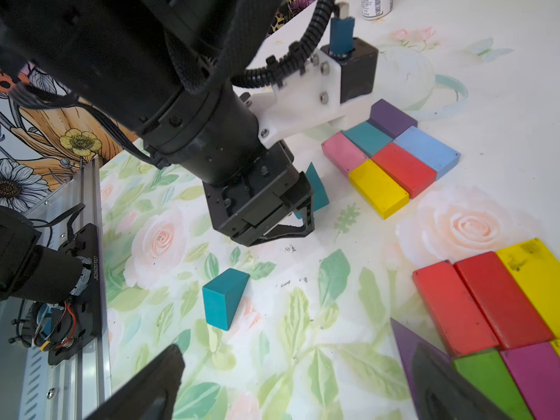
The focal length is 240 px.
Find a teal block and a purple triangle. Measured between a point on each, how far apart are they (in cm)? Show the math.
Teal block: pixel (223, 291), depth ~ 23.1 cm
Purple triangle: pixel (408, 342), depth ~ 15.9 cm
Difference in the image plane ~ 14.7 cm
Depth difference = 23.1 - 15.9 = 7.2 cm
Total distance = sqrt(difference in the image plane**2 + depth difference**2) = sqrt(14.7**2 + 7.2**2) = 16.4 cm
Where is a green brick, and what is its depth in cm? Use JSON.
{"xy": [482, 368], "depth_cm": 15.1}
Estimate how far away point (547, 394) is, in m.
0.137
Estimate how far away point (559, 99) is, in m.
0.229
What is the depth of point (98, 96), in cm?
10.8
